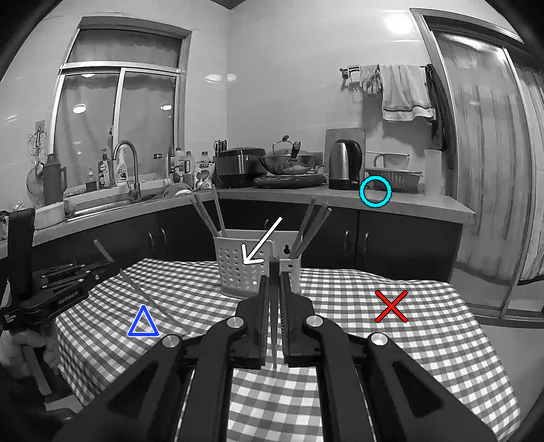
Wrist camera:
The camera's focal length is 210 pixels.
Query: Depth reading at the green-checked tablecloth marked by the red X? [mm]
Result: about 382 mm
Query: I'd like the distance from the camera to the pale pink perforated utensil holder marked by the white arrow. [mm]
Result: about 427 mm
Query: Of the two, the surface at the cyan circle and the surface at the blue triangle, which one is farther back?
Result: the surface at the cyan circle
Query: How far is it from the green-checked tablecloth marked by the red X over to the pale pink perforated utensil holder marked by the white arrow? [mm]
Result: about 335 mm
